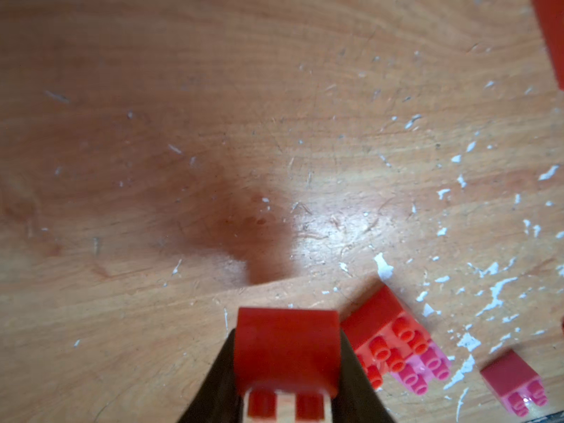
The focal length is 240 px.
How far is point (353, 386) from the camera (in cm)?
6.6
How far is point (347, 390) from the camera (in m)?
0.07
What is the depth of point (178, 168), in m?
0.10
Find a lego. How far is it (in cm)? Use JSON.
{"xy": [510, 378], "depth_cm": 18.1}
